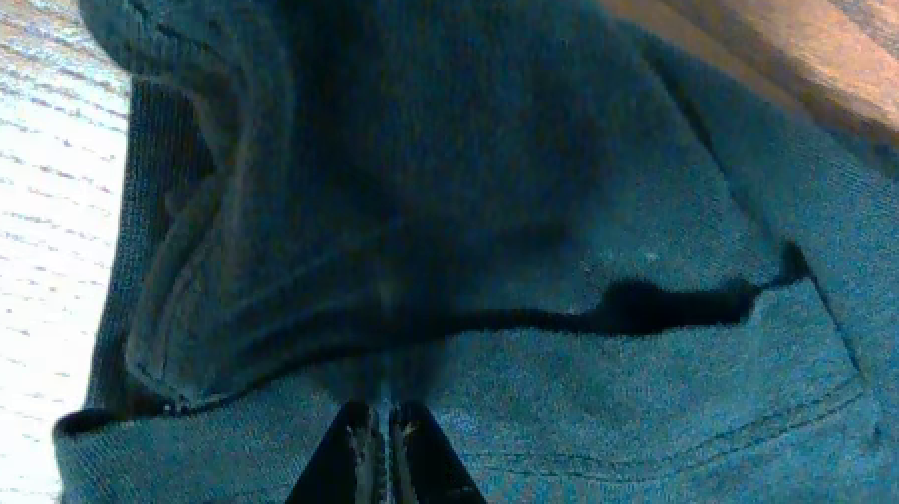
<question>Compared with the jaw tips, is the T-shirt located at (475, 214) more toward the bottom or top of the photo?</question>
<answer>top</answer>
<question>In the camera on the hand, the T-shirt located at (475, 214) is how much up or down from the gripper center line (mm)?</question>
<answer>up: 28</answer>
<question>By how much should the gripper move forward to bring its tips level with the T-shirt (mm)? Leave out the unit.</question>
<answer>17</answer>
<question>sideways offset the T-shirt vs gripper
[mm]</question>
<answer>right: 14</answer>
